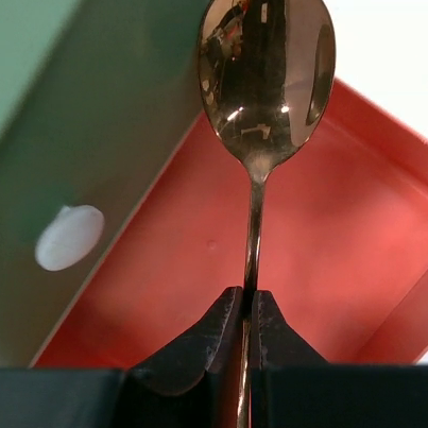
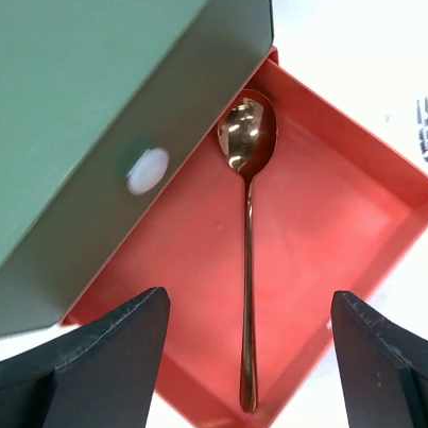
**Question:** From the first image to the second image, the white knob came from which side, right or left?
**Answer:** Left

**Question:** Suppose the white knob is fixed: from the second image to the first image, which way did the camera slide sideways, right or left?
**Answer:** Right

